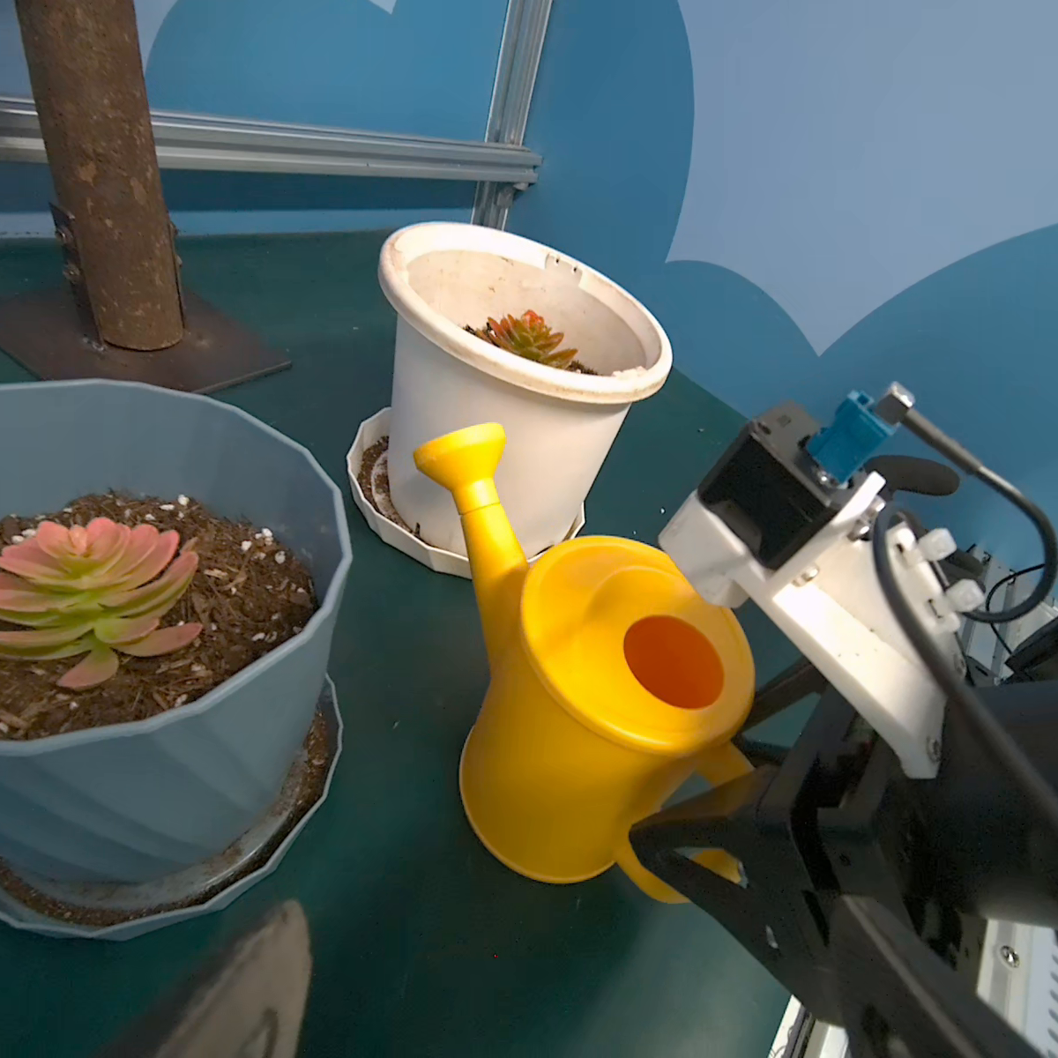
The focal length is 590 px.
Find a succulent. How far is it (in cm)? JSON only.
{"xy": [92, 585], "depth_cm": 18.1}
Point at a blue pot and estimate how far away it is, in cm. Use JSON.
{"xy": [121, 802], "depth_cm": 15.3}
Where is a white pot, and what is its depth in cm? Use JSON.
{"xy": [462, 273], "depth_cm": 36.8}
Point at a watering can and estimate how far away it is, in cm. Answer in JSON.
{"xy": [621, 666], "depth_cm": 20.4}
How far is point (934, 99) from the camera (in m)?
0.51
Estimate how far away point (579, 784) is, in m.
0.21
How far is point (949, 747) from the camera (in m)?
0.16
